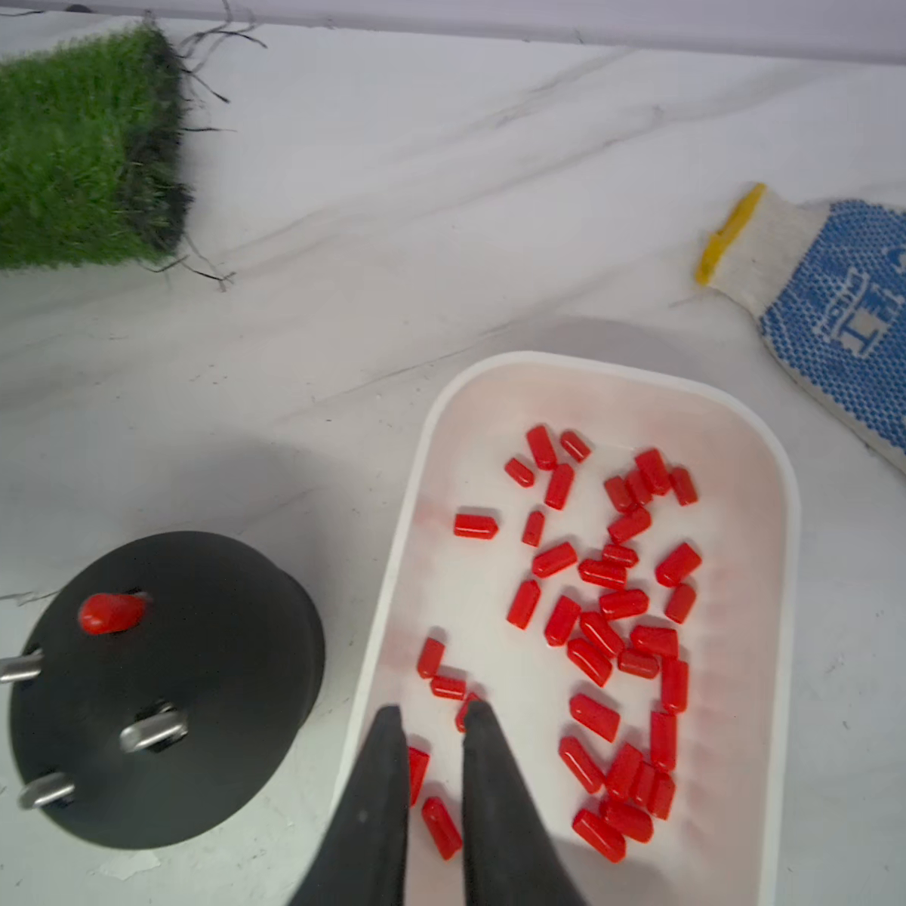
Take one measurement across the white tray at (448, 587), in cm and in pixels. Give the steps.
Physical size ≈ 16.4 cm
Opposite edges: (380, 595), (789, 669)
Size in pixels = √((789 - 380)² + (669 - 595)²) = 416 px
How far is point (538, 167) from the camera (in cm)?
34.7
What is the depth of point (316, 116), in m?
0.382
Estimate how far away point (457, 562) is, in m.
0.283
